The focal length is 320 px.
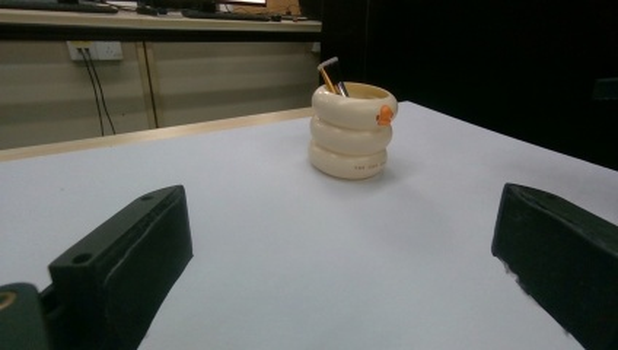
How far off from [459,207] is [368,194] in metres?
0.101

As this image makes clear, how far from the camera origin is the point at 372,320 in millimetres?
214

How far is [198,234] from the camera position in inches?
10.83

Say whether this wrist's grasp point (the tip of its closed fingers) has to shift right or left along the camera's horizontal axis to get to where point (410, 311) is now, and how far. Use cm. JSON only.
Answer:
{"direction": "right", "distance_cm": 6.2}

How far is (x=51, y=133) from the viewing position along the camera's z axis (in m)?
1.249

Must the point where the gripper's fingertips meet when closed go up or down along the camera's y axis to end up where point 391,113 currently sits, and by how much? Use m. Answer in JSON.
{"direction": "up", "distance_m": 0.074}

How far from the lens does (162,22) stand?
1.028 metres

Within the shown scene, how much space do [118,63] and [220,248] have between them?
53.52 inches

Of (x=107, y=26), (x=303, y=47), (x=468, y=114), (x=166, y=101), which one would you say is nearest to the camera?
(x=107, y=26)

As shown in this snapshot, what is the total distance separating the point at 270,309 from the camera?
8.47 inches

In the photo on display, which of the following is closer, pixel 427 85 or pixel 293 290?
pixel 293 290

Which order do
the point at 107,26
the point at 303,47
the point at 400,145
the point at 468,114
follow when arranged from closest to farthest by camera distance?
the point at 400,145
the point at 107,26
the point at 468,114
the point at 303,47

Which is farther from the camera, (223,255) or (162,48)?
(162,48)

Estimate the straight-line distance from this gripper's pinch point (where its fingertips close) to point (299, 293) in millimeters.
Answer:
142

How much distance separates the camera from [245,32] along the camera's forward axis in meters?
1.176

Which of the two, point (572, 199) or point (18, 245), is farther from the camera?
point (572, 199)

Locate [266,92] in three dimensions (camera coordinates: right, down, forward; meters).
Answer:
(-0.233, -0.458, 1.765)

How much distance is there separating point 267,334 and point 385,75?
4.771 feet

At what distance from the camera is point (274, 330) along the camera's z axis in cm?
20.2

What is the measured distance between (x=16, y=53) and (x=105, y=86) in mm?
277

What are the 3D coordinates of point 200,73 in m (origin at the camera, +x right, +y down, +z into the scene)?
(-0.522, -0.491, 1.530)

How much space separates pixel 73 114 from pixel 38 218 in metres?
1.254

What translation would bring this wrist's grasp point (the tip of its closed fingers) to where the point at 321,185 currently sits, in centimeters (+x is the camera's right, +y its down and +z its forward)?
(0.5, 0.6, 25.2)

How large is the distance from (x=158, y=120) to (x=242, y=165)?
130.4cm

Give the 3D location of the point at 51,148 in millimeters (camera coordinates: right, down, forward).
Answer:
(-362, -37, 442)

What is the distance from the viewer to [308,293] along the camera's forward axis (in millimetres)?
229

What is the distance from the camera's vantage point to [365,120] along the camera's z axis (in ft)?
1.113
